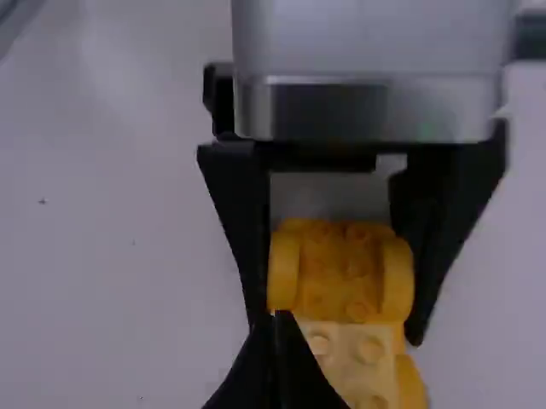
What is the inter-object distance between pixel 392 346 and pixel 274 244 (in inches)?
2.09

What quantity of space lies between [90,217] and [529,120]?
268 millimetres

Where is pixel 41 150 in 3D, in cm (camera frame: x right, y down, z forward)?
(-15.3, -3.8, 21.8)

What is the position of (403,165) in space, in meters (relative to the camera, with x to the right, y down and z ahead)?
(0.074, -0.025, 0.191)

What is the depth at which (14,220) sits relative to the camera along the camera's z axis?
0.191m

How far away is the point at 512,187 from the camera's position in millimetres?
180

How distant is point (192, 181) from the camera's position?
0.645 ft

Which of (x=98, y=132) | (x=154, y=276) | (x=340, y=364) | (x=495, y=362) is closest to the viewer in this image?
(x=340, y=364)

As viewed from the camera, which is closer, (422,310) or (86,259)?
(422,310)

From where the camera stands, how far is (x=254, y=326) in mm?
81

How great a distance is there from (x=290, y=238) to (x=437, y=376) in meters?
0.085

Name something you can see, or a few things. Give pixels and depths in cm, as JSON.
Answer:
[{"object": "pale brick", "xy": [345, 344], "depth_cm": 11.1}]

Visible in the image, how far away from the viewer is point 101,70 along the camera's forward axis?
0.259m

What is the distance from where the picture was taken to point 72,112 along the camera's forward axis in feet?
0.773

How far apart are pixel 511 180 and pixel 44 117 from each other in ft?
0.990

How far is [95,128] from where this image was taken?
22.5 cm

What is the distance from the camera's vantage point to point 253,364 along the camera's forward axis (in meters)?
0.064

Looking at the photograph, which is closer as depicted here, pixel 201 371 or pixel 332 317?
pixel 332 317
